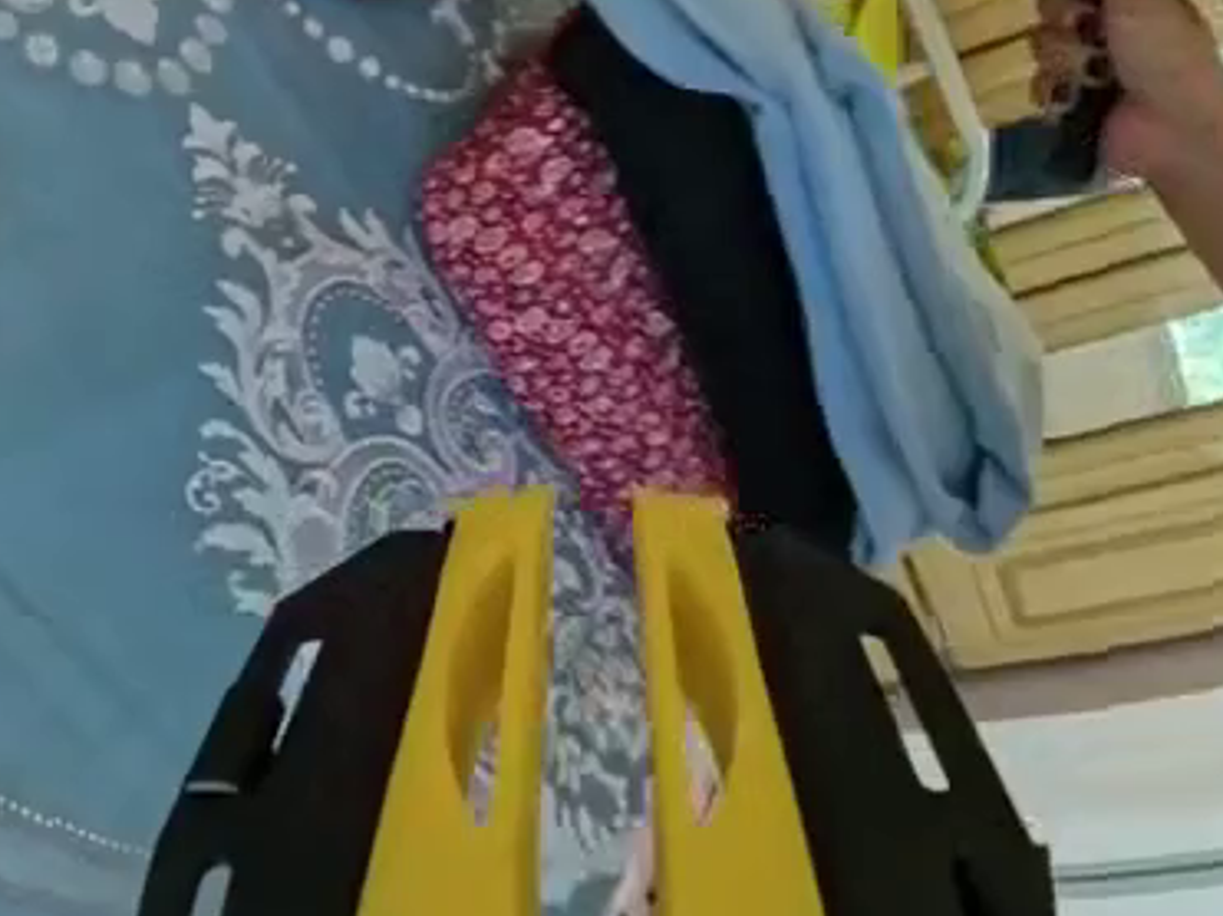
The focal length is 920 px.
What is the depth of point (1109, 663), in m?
1.686
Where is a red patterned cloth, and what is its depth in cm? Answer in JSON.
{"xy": [532, 232], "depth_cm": 46.7}
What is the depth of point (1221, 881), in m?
1.784
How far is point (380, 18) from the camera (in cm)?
53.6
